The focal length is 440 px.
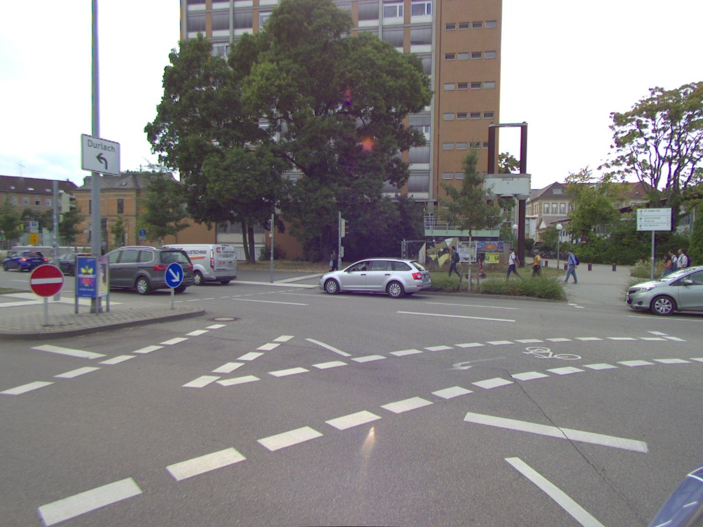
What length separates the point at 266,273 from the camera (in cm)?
2721

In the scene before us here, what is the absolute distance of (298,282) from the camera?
2228 centimetres

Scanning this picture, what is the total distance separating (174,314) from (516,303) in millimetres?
10777

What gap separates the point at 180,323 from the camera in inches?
363

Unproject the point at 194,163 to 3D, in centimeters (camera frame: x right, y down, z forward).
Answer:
(-1276, -784, 3541)

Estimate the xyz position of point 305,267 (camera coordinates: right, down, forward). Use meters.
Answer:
(-3.26, 0.26, 30.58)

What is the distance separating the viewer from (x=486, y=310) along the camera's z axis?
40.7 feet

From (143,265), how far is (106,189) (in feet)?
229

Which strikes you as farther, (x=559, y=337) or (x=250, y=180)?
(x=250, y=180)

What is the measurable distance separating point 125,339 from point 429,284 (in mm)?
11259

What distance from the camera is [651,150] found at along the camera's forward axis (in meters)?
43.6

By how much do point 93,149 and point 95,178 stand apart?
81501mm

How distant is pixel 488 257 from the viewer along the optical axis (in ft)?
88.8

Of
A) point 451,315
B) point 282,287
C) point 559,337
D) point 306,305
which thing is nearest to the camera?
point 559,337

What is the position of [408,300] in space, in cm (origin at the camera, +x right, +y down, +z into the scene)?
(195, 121, 1489)

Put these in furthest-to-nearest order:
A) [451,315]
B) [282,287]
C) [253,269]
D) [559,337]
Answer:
[253,269], [282,287], [451,315], [559,337]

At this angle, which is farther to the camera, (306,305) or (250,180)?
(250,180)

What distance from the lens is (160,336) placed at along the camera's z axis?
7.82 metres

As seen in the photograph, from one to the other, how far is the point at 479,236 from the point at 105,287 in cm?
2111

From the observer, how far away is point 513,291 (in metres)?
17.2

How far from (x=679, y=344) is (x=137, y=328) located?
402 inches

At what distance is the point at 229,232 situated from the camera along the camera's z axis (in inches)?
1855

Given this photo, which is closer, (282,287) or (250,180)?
(282,287)
